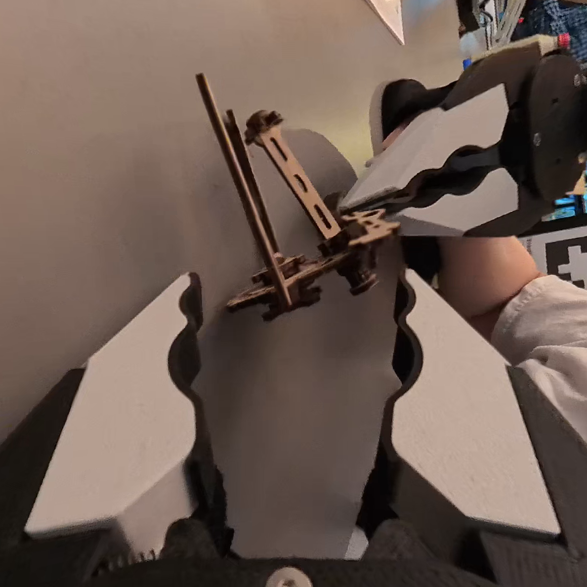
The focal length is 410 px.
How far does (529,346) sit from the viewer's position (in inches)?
14.83

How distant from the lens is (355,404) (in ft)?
0.91

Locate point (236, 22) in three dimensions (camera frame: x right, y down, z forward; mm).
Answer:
(-25, -124, 193)

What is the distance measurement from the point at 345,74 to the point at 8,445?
296 mm

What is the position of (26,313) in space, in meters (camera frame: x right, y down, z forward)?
(-0.071, 0.006, 0.111)

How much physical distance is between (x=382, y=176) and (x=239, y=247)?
0.07m

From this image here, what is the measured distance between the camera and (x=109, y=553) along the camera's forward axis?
6.0 cm

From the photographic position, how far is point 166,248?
0.15 m

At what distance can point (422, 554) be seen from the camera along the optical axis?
0.213 ft

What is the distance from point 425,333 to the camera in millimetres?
99

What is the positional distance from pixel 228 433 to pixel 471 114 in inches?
7.23

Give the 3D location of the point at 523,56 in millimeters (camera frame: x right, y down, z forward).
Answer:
(114, -116, 203)

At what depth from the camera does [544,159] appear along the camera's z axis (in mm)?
217

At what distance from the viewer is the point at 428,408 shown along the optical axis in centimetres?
7.9

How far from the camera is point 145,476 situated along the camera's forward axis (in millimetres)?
67

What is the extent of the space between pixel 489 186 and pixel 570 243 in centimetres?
71.2
